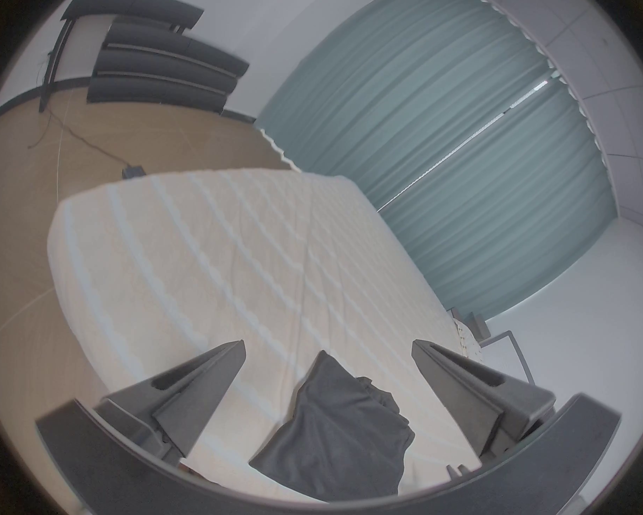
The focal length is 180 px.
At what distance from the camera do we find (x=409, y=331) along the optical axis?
0.605 m

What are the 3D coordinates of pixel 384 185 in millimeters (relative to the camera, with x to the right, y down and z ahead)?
(553, -644, 1500)

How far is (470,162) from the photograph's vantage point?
1114 millimetres

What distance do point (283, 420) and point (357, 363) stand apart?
0.199m

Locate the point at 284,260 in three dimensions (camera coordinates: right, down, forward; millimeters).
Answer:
(-73, 6, 359)

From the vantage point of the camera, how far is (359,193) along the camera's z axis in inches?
49.10

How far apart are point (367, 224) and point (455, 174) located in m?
1.055

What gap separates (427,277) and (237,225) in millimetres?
1814

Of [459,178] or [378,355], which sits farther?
[459,178]

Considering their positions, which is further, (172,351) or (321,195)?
(321,195)

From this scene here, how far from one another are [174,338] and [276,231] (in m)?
0.279

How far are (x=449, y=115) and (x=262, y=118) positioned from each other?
73.28 inches

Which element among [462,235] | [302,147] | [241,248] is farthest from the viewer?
[302,147]

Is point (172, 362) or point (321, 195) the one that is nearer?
point (172, 362)

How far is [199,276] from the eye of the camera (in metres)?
0.222

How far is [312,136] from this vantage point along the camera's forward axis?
157.7 cm

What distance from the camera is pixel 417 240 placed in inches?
61.38

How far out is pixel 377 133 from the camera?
1346 mm

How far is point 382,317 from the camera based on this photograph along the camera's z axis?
0.518m

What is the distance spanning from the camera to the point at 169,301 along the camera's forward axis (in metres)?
0.177

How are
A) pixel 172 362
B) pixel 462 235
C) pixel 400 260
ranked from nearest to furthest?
pixel 172 362 → pixel 400 260 → pixel 462 235

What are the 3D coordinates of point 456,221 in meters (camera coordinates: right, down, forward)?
(1.186, -0.311, 1.349)

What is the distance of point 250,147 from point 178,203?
1506 millimetres
